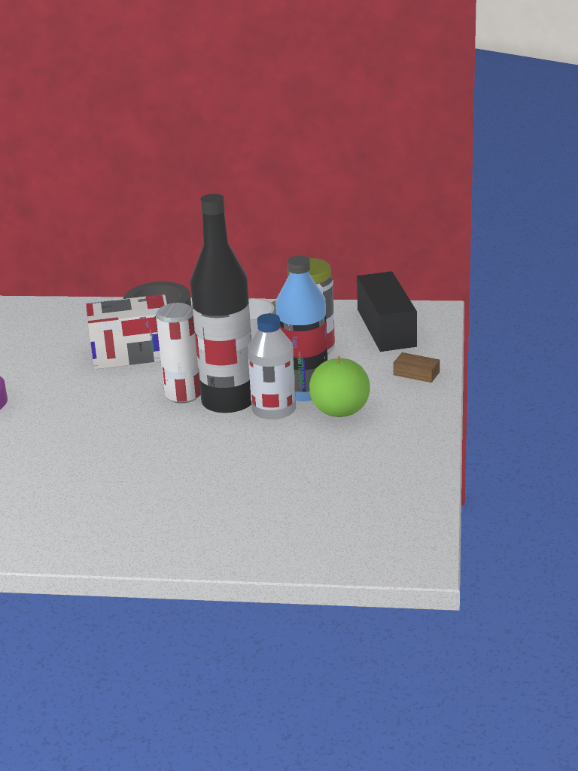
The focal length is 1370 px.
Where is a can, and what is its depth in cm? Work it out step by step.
Pixel: (178, 352)
Endpoints: (173, 303), (183, 402)
Apparent size = sqrt((183 - 173)^2 + (402 - 303)^2) = 100 px
Real size: about 14.0 cm
Depth = focal length * real size / apparent size = 1370 * 14.0 / 100 = 191.8 cm
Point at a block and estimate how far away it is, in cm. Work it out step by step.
Pixel: (416, 367)
Endpoints: (393, 362), (438, 371)
Apparent size = sqrt((438 - 393)^2 + (371 - 362)^2) = 46 px
Real size: about 6.6 cm
Depth = focal length * real size / apparent size = 1370 * 6.6 / 46 = 196.6 cm
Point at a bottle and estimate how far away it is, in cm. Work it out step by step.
Pixel: (271, 370)
Endpoints: (268, 313), (274, 418)
Apparent size = sqrt((274 - 268)^2 + (418 - 313)^2) = 105 px
Real size: about 14.6 cm
Depth = focal length * real size / apparent size = 1370 * 14.6 / 105 = 190.5 cm
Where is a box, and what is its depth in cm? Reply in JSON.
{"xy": [387, 311], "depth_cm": 198.7}
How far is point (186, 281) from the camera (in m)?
2.57
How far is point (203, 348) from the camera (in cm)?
183.8
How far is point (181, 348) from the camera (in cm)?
185.8
